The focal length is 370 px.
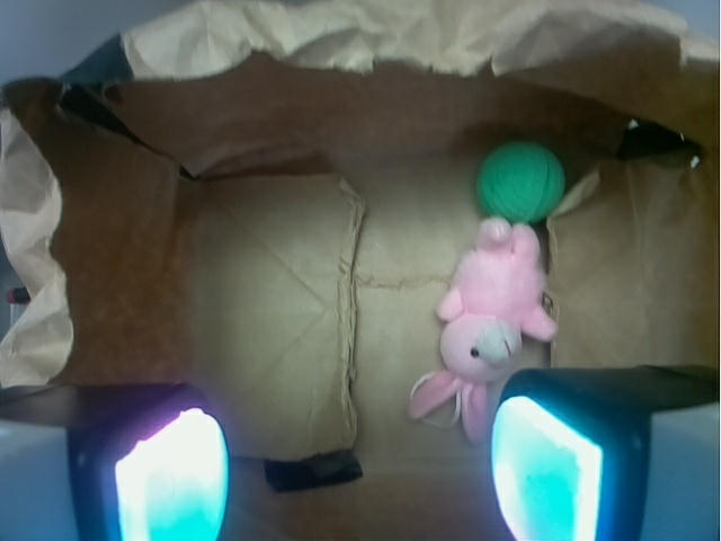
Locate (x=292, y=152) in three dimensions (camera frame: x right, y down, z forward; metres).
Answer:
(-0.027, -0.067, 0.201)

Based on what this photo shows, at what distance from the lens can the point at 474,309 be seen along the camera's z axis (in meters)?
0.17

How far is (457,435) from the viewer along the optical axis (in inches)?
7.23

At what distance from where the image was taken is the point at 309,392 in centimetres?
19.1

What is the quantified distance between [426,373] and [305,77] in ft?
0.49

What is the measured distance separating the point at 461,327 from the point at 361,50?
12.2 cm

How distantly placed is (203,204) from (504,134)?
0.17 m

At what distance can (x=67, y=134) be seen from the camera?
0.11 meters

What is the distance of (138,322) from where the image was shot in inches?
6.92

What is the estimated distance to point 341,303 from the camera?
0.20 meters

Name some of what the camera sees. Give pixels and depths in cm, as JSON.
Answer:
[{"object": "pink plush bunny", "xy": [491, 320], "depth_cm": 16.4}, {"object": "green ball", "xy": [518, 182], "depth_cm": 16.5}, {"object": "brown paper bag", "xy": [270, 304], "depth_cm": 20.0}]

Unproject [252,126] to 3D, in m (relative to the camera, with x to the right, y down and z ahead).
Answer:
(-0.043, -0.071, 0.176)

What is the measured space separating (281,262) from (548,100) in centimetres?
15.6

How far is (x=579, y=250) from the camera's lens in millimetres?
185

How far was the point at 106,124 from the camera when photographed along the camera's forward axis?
0.13 metres
